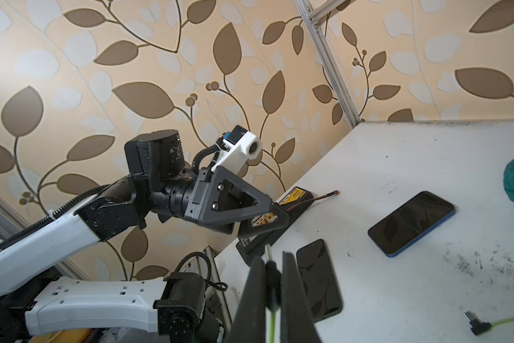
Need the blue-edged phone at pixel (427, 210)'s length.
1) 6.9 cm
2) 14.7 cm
2)

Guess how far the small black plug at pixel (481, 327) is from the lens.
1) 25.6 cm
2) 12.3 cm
1)

